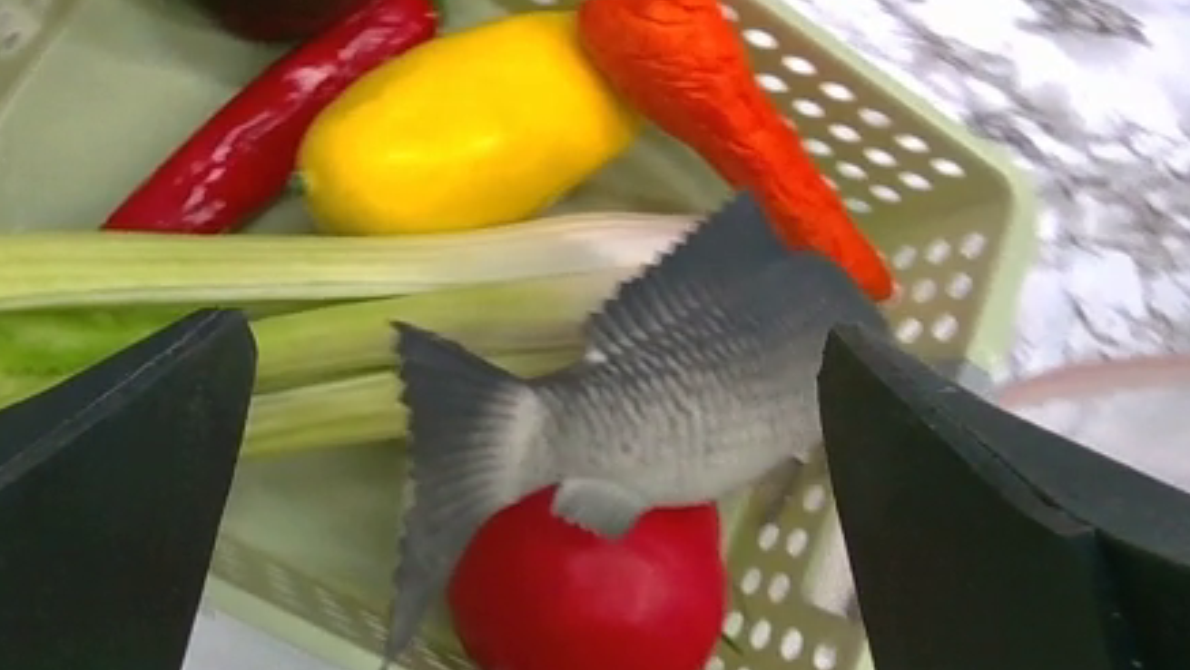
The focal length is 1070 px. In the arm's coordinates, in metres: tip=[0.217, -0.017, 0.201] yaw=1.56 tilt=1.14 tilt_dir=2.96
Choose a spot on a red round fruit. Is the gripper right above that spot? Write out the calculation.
Red round fruit: at (597, 625)
Where the gripper would land: (448, 375)
Gap right in the image ≈ 0.056 m
Gap up in the image ≈ -0.054 m
Image right, in the arm's axes = (cos(yaw), sin(yaw)) = (cos(1.56), sin(1.56)) = (0.011, 1.000)
Image up, in the arm's axes = (-sin(yaw), cos(yaw)) = (-1.000, 0.011)
Move = gap right · image right + gap up · image up = 0.056 · (0.011, 1.000) + (-0.054) · (-1.000, 0.011) = (0.055, 0.055) m
Goal = tip + move = (0.217, -0.017) + (0.055, 0.055) = (0.272, 0.038) m
Length of the move = √(0.055² + 0.055²) = 0.078 m
Lined up (within 0.02 m)? 0.078 ≥ 0.02, so no
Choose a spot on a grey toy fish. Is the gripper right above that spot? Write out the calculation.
Grey toy fish: at (687, 399)
Where the gripper would land: (448, 375)
Gap right in the image ≈ 0.059 m
Gap up in the image ≈ -0.001 m
Image right, in the arm's axes = (cos(yaw), sin(yaw)) = (cos(1.56), sin(1.56)) = (0.011, 1.000)
Image up, in the arm's axes = (-sin(yaw), cos(yaw)) = (-1.000, 0.011)
Move = gap right · image right + gap up · image up = 0.059 · (0.011, 1.000) + (-0.001) · (-1.000, 0.011) = (0.002, 0.059) m
Goal = tip + move = (0.217, -0.017) + (0.002, 0.059) = (0.219, 0.042) m
Length of the move = √(0.002² + 0.059²) = 0.059 m
Lined up (within 0.02 m)? 0.059 ≥ 0.02, so no
